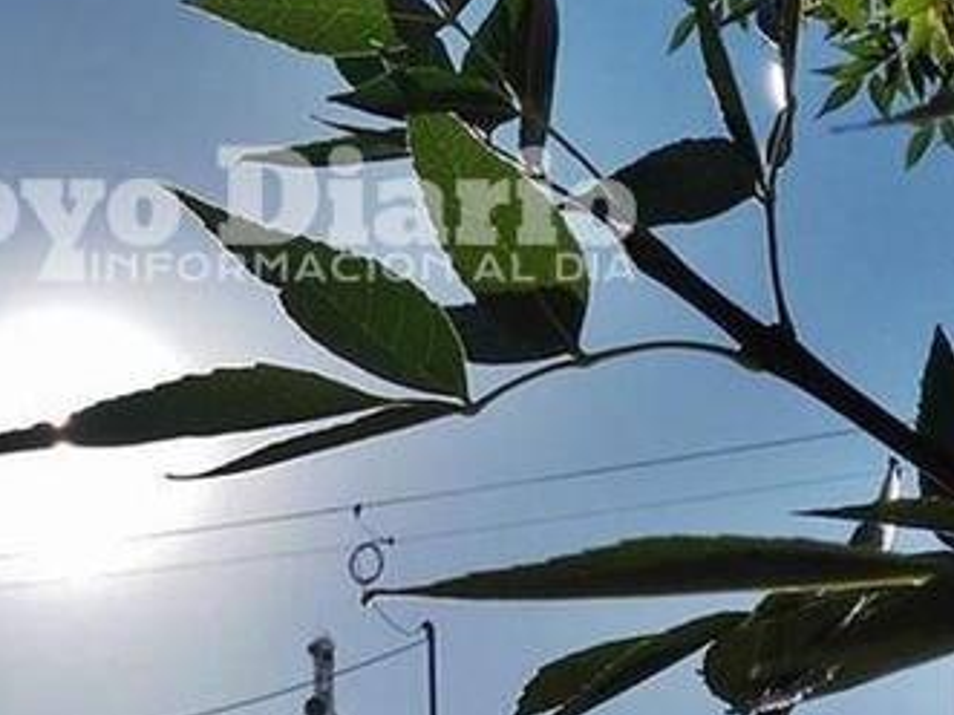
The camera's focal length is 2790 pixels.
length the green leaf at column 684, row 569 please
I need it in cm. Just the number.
9.0
